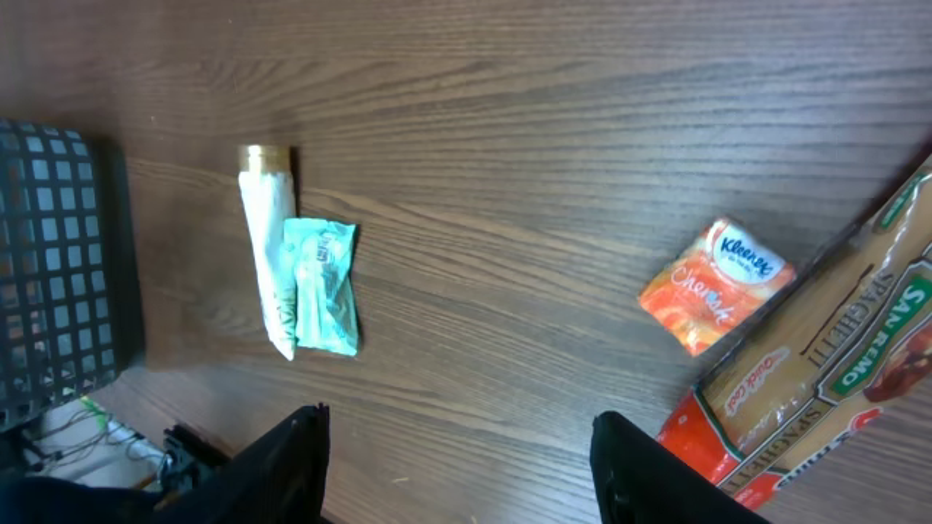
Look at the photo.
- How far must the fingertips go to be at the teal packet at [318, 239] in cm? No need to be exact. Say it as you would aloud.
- Thirty-seven centimetres
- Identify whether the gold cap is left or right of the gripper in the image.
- Left
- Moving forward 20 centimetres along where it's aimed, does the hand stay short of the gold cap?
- Yes
